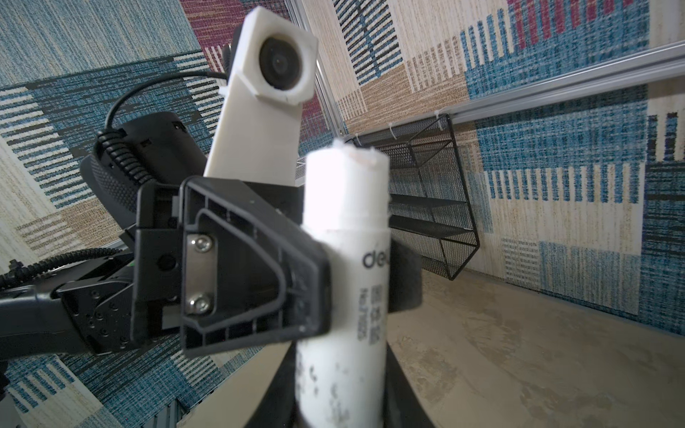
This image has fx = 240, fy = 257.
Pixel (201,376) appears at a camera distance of 65 centimeters.
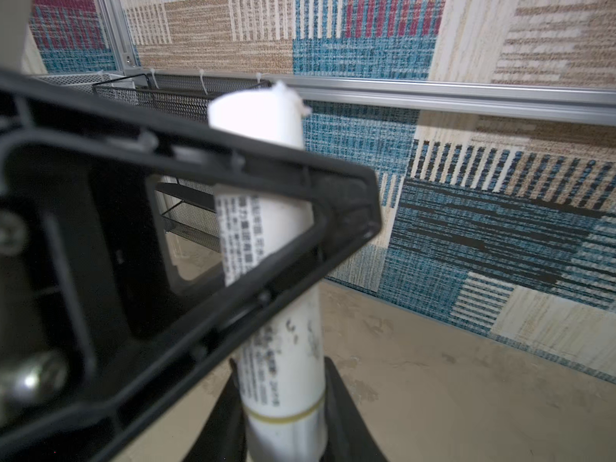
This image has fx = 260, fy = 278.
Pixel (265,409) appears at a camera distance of 6 centimeters.
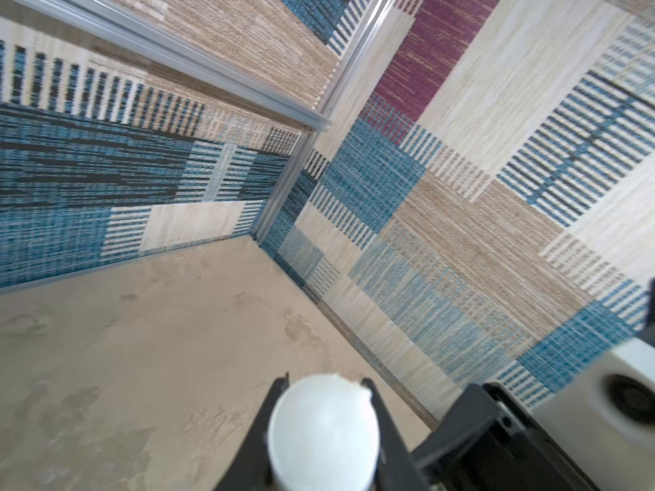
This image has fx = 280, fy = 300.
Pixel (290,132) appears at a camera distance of 70 centimeters.
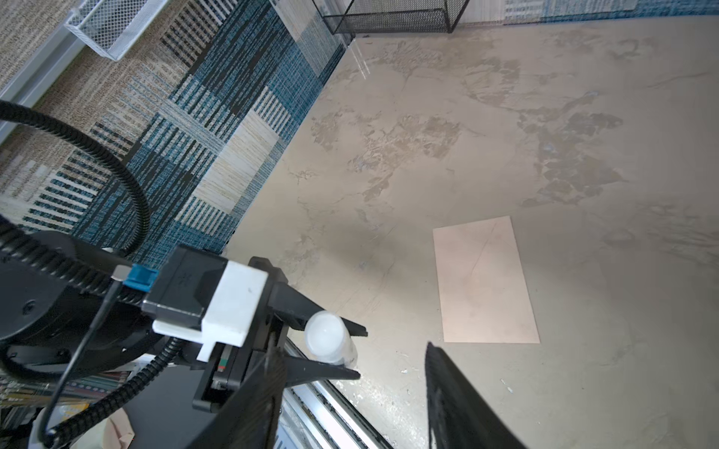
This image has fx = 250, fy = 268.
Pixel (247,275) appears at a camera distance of 13 centimeters.
